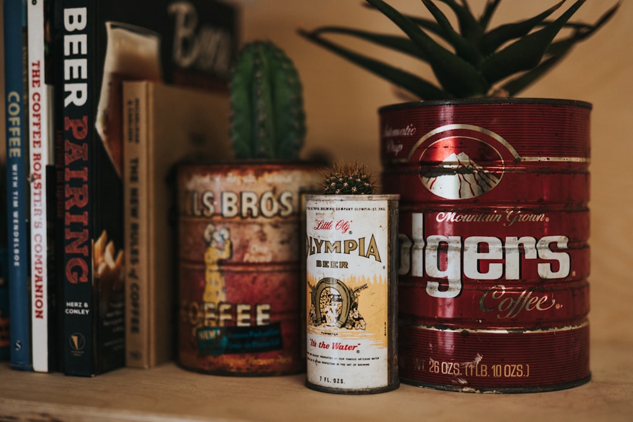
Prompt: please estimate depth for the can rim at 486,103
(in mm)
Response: The distance from the camera to the can rim at 486,103 is 639 millimetres.

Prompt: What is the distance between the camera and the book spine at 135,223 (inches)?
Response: The book spine at 135,223 has a depth from the camera of 28 inches.

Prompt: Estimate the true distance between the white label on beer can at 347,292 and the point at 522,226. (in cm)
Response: The point at 522,226 lies at a distance from the white label on beer can at 347,292 of about 11 centimetres.

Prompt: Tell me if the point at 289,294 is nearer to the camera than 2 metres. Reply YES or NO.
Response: YES

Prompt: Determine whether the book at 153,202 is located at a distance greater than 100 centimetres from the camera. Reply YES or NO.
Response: NO

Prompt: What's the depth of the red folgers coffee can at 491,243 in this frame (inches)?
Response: The red folgers coffee can at 491,243 appears at a camera distance of 25 inches.

